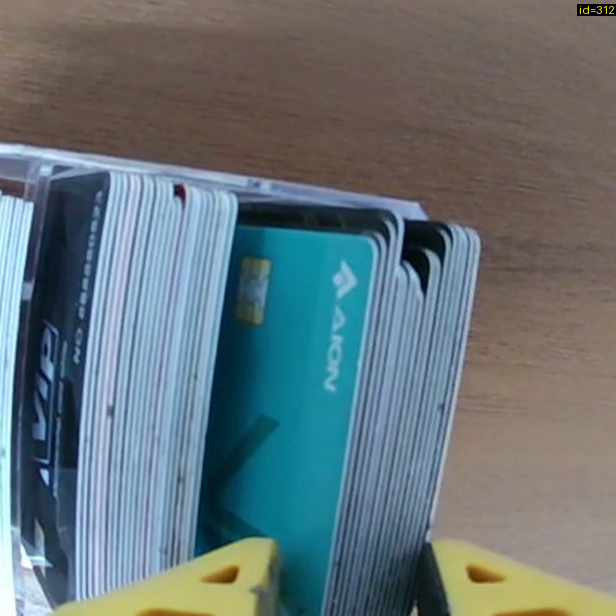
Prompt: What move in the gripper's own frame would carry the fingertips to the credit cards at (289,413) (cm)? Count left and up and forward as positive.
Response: (1.5, 2.0, 1.1)

